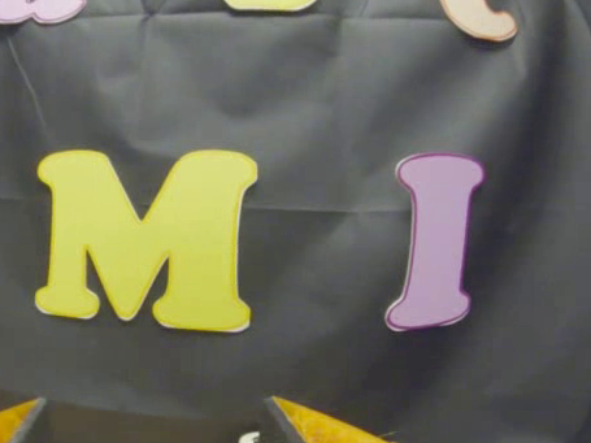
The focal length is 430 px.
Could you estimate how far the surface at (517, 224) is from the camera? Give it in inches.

27.2 in

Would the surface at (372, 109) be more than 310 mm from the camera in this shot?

Yes

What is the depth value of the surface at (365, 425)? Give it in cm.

66.0 cm

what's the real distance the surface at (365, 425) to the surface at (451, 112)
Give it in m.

0.611 m

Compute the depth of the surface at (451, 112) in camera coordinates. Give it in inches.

27.4 in

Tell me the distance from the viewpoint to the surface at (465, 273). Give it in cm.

65.7 cm

